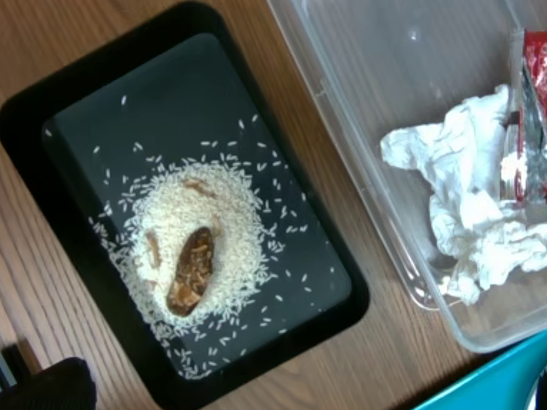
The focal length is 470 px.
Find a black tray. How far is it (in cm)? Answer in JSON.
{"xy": [162, 92], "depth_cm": 36.9}
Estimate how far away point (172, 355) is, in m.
0.387
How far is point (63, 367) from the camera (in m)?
0.086
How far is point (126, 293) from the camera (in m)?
0.378
